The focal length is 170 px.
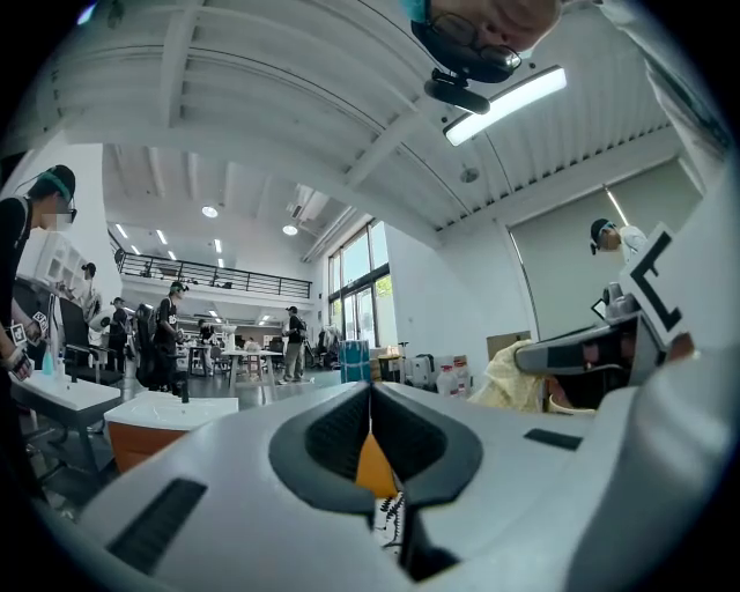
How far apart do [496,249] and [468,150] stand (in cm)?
149.4

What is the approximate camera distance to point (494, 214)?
7.374 ft

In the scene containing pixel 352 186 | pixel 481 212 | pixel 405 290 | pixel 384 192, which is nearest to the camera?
pixel 352 186

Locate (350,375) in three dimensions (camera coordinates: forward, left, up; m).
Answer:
(3.123, 0.337, -1.525)

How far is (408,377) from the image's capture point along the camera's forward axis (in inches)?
106.22

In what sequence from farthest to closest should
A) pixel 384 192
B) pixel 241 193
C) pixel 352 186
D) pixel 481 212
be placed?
pixel 241 193 → pixel 481 212 → pixel 384 192 → pixel 352 186

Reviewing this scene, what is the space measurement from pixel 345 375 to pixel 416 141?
3.735m

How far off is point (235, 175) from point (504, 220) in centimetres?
657.4

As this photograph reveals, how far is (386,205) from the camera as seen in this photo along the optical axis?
212.0 cm

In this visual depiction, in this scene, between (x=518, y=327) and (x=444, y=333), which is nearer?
(x=518, y=327)

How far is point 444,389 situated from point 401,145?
2.785 meters

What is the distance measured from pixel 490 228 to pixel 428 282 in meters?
1.439

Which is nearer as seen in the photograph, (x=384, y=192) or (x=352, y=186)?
(x=352, y=186)

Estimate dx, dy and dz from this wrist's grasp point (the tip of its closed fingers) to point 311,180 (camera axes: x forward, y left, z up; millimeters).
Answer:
(1417, 582, 1205)

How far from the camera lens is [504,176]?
5.595 feet

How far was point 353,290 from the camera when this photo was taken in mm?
5546

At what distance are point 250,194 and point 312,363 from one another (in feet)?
20.855

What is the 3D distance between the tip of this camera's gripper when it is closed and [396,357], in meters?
3.450

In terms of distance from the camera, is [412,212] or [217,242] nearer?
[412,212]

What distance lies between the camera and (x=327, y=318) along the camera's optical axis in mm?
6218

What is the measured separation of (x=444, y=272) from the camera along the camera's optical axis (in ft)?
9.679

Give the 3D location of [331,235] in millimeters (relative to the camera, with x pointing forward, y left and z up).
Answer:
(5851, 1310, 2096)

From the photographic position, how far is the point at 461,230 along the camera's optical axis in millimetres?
2721

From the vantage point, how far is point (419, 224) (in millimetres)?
2586

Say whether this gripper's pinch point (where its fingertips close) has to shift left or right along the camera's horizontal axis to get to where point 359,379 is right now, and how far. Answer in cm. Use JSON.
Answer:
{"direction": "left", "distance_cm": 18.9}

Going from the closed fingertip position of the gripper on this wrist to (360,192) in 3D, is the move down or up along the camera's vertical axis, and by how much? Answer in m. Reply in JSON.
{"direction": "up", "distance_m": 1.232}

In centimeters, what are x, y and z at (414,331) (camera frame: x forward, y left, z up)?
(332.7, -90.1, -71.6)
